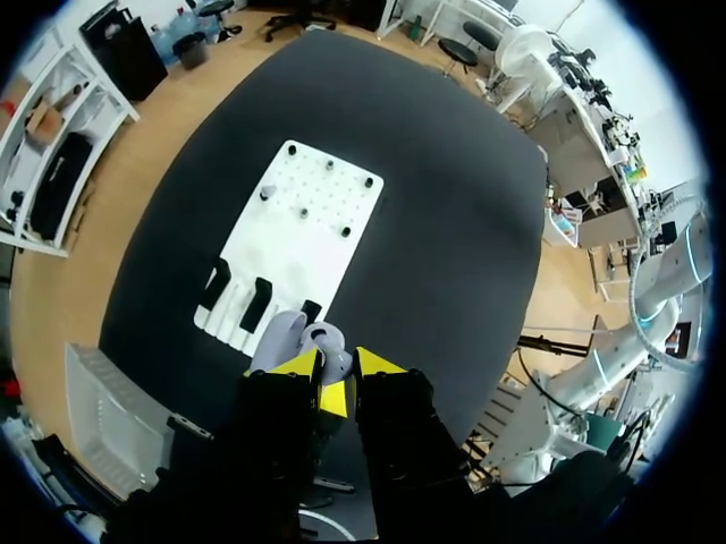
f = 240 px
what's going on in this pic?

A gripper with yellow-tipped fingers is over a dark table holding a white board with pegs and black pieces on it, in a cluttered lab-like room with a white robot arm off to the right.

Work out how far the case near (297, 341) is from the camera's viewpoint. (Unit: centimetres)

10.7

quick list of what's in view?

Gripper, white board, dark table, clear plastic bin, shelves, stools, white robot arm

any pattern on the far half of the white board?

A grid of small dots or holes

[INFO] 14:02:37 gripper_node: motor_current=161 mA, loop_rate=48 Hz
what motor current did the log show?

The log shows a motor current of 161 mA.

